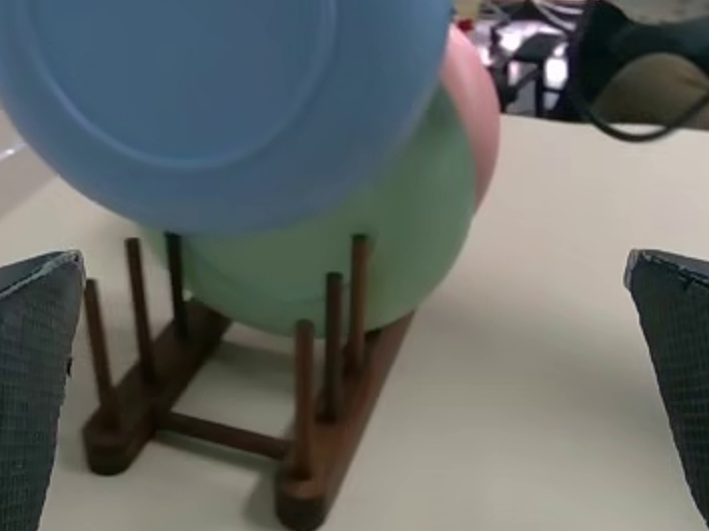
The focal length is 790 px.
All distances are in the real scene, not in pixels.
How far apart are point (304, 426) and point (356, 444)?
0.047 m

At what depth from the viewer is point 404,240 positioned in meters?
0.338

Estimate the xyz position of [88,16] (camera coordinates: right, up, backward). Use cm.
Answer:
(-7.3, 6.9, -20.7)

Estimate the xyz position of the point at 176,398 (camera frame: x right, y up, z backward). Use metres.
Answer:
(-0.087, -0.064, -0.381)

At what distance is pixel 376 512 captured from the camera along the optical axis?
34.5 centimetres

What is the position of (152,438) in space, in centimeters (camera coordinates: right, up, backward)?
(-9.7, -8.3, -37.7)

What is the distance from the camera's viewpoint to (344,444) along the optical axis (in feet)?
1.137

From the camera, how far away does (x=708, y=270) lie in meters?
0.095

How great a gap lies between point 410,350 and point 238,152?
237 millimetres

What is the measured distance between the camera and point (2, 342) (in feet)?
0.244

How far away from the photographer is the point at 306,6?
0.670 feet

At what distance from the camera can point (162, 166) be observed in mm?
225

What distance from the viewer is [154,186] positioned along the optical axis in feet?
0.758

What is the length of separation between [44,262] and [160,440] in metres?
0.302

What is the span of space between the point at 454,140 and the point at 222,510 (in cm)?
18.6

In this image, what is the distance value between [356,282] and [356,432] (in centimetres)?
7.3

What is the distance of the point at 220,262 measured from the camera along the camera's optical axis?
14.32 inches
